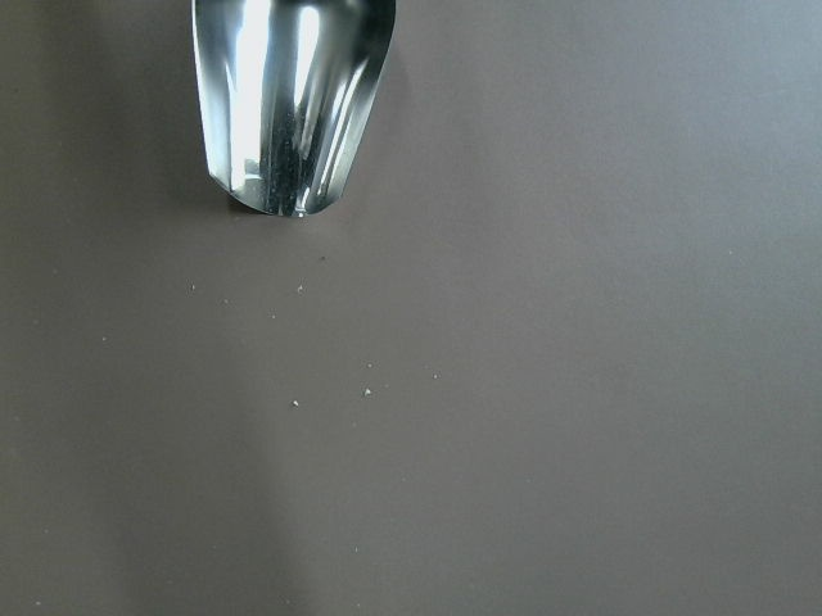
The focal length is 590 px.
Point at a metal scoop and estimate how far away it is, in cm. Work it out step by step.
Position in the image: (289, 69)
Edge pixels: (201, 108), (370, 108)
Apparent span = 370 - 201 = 169 px
Actual span ~ 8.3 cm
Depth = focal length * actual span / apparent span = 590 * 8.3 / 169 = 29.0 cm
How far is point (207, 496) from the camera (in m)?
0.320
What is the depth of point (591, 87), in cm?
33.3
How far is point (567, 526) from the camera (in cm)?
33.5
